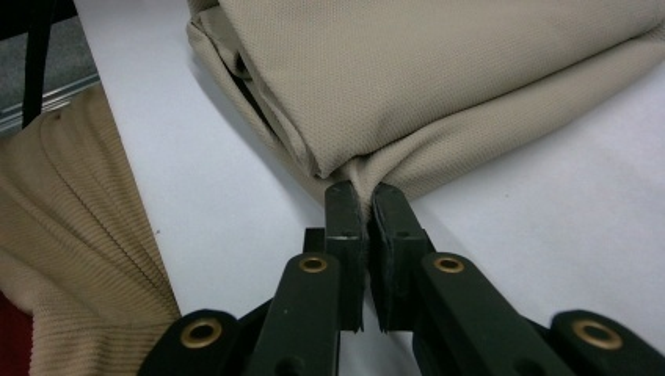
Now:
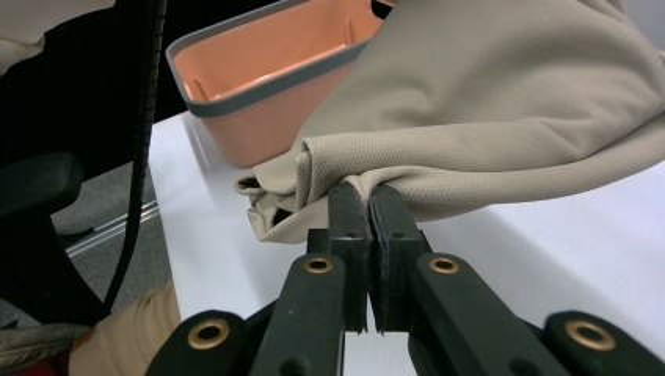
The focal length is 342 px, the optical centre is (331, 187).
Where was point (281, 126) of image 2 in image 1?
out of view
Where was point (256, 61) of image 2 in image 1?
out of view
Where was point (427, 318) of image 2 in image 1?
on the gripper
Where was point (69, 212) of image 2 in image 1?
out of view
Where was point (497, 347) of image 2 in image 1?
on the gripper
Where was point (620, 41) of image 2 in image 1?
out of view
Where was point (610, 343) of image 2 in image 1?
on the gripper
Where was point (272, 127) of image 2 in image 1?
out of view
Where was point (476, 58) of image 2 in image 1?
out of view
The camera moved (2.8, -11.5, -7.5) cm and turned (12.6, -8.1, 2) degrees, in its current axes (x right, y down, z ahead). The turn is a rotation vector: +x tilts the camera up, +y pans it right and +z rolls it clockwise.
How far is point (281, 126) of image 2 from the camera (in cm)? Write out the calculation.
Match in image 1: out of view, so can't triangulate
Estimated depth ≈ 34.6 cm
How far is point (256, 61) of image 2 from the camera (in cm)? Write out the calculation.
Match in image 1: out of view, so can't triangulate
Estimated depth ≈ 47.7 cm
